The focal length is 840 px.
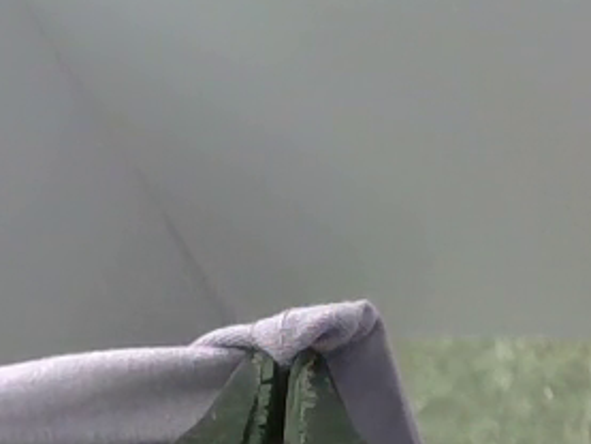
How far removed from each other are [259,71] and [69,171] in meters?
0.32

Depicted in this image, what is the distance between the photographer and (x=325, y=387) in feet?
0.39

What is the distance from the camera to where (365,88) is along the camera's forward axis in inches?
35.92

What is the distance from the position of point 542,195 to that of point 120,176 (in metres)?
0.59

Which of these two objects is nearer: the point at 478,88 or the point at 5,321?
the point at 478,88

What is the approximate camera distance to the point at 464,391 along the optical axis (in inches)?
38.34

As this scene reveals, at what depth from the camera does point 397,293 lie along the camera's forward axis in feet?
3.56

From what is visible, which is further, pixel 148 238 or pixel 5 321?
pixel 148 238

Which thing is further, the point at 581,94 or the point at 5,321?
the point at 5,321

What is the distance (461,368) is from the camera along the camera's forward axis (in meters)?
1.01

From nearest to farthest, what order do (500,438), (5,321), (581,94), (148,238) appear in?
(581,94)
(500,438)
(5,321)
(148,238)

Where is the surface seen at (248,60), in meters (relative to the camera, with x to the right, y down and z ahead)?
(-0.053, -0.183, 0.970)

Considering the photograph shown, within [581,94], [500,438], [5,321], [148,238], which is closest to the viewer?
[581,94]

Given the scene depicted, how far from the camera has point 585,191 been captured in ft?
2.79

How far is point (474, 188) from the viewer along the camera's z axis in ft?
3.02

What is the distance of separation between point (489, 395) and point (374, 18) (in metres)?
0.44

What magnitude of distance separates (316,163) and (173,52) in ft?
0.71

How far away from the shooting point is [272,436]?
10.7 centimetres

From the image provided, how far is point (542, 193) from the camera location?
87.9 centimetres

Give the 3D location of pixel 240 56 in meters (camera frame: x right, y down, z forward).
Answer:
(-0.063, -0.189, 0.973)

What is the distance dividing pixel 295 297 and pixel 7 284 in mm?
390

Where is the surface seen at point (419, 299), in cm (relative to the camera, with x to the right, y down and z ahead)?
(15.9, 10.0, 107.1)

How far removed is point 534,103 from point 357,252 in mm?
337
